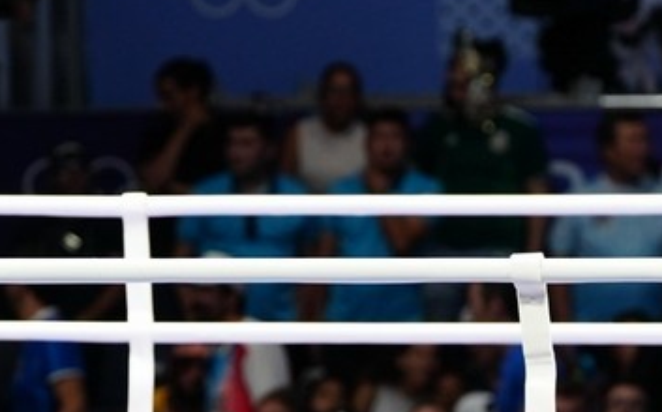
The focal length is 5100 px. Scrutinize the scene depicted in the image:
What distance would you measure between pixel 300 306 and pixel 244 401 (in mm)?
1355

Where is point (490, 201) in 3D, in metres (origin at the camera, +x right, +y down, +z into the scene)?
(0.34, -0.01, 10.87)

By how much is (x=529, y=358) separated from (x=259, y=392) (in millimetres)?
10751

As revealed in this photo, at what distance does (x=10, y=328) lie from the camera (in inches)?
458

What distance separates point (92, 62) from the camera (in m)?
23.5

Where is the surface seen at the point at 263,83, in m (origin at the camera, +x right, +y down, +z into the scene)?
(-0.31, -0.56, 23.31)

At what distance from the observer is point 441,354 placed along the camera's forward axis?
19.7 metres

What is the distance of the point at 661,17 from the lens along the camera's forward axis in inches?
879

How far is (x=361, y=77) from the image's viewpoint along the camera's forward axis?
898 inches

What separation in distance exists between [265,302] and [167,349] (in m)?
0.61

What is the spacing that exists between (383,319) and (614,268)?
37.8ft

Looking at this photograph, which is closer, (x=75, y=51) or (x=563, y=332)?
(x=563, y=332)

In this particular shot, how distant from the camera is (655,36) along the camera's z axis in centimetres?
2235

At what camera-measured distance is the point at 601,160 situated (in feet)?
69.9

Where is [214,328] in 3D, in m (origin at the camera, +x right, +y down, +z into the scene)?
(-0.24, 0.26, 10.60)

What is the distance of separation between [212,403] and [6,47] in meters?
3.99

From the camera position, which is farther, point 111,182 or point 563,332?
point 111,182

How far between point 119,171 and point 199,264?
43.1 ft

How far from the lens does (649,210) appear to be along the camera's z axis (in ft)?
33.0

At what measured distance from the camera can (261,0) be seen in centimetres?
2327

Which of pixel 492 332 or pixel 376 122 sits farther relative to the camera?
pixel 376 122
